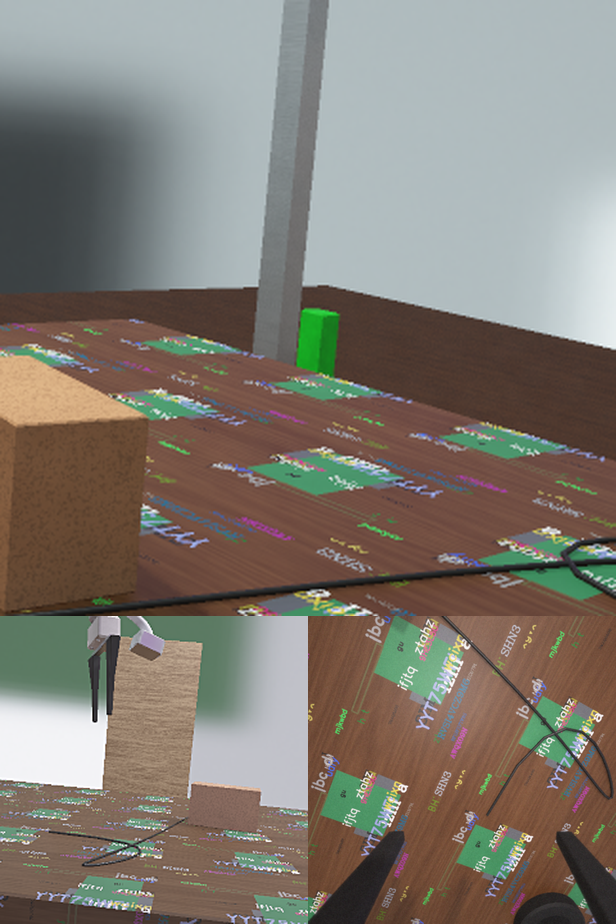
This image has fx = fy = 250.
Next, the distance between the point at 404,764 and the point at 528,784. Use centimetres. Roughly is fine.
13 cm
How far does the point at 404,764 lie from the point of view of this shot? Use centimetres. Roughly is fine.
26 cm
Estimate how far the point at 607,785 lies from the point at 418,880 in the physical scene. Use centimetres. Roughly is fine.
25 cm
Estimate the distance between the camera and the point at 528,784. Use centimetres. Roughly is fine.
28 cm
